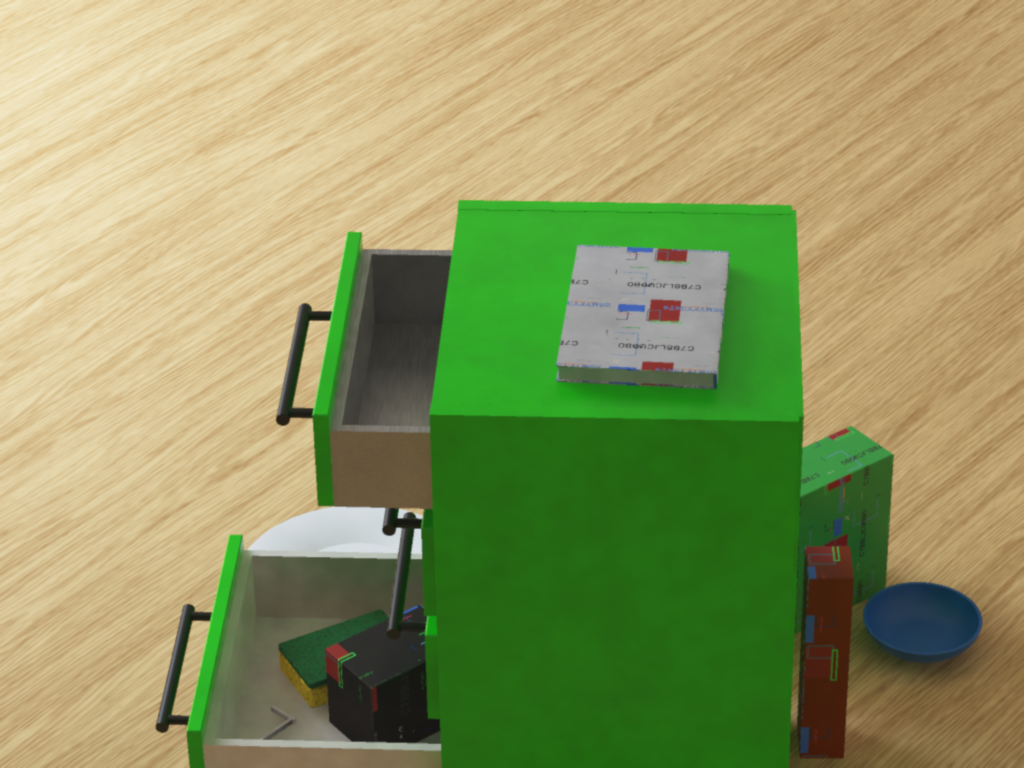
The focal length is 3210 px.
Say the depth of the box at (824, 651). 273 centimeters
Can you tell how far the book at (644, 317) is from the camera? 240 centimeters
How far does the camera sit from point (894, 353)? 333 centimeters
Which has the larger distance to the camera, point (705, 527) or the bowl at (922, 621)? The bowl at (922, 621)
